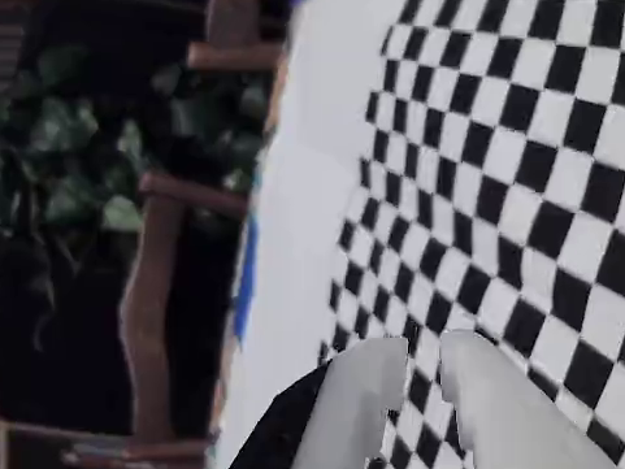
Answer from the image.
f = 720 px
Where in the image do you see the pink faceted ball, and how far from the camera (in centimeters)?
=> The camera can't see the pink faceted ball from here.
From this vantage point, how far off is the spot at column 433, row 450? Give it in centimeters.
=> Roughly 30.9 cm.
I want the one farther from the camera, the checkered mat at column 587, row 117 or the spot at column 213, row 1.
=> The spot at column 213, row 1 is the farther one.
